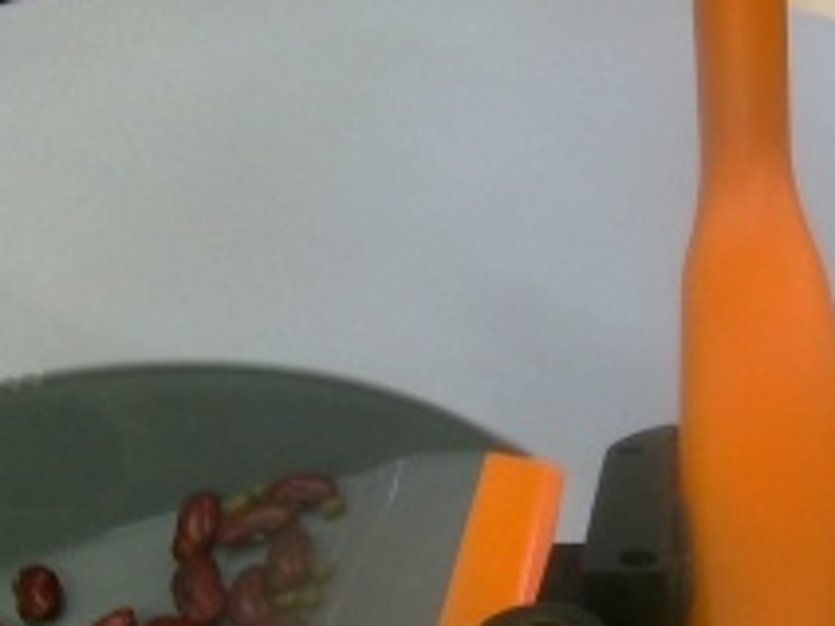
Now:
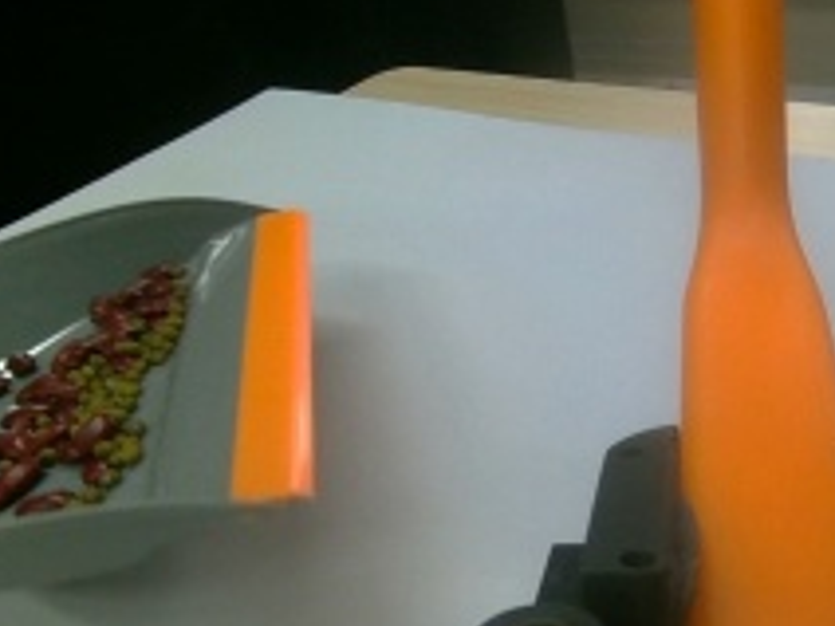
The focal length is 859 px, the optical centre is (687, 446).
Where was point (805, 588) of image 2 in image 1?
moved
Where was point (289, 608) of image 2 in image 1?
[424, 573]
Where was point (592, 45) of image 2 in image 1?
out of view
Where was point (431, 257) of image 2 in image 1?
[562, 126]
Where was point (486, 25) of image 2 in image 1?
out of view
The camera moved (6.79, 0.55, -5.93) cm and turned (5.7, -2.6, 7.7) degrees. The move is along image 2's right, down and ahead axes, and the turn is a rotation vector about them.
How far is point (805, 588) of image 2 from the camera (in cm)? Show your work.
In image 1: it moved, so can't triangulate
Depth ≈ 8.6 cm
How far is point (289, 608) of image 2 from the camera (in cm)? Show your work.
In image 1: (424, 573)
Lens distortion: small
With the camera's turn undone = (424, 573) rotated by (-5.7, 2.6, -7.7) degrees = (486, 692)
Disparity in x = 486 - 289 = 197 px
Pixels from centre = 486 - 687 = -201 px
Depth = (focal length × move right - pixels from centre × move ahead) / disparity = (859 × 6.79 - (-201) × (-5.93)) / 197 = (5832.61 - 1191.93) / 197 = 4640.68 / 197 = 23.6 cm
